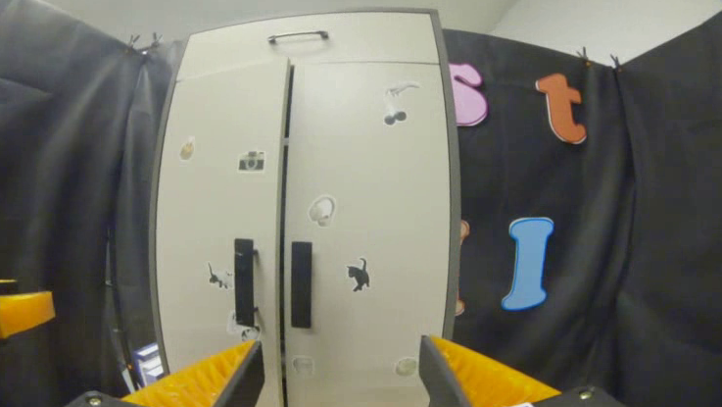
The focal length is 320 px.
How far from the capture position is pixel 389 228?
1.572 ft

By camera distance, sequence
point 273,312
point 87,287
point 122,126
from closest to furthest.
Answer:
point 273,312
point 87,287
point 122,126

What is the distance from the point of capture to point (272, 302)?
454 mm

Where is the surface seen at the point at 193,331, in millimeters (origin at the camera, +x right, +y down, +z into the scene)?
(-298, 262, 462)

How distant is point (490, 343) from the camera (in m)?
0.859

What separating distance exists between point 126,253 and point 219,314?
0.500 m

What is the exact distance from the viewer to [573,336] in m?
0.838

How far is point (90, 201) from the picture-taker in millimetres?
610

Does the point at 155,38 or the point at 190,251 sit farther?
the point at 155,38

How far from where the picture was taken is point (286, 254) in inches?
18.80

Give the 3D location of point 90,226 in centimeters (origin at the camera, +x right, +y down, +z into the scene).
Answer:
(-71.5, 6.1, 60.4)

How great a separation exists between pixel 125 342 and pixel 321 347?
70.9cm

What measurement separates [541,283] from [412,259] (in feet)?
2.161

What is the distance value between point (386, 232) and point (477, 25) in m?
2.441

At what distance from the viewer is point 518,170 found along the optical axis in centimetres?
85.7

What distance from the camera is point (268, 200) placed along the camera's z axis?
46.8cm

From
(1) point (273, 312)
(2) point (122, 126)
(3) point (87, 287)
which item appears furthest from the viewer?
(2) point (122, 126)

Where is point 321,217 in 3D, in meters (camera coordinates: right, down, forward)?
(-0.061, 0.024, 0.484)

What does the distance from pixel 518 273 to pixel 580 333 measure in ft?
1.379

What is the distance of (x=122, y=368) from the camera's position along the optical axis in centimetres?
62.0

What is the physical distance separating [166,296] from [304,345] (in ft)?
0.896

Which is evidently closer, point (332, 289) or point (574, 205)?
point (332, 289)

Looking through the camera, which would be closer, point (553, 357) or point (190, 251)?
point (190, 251)
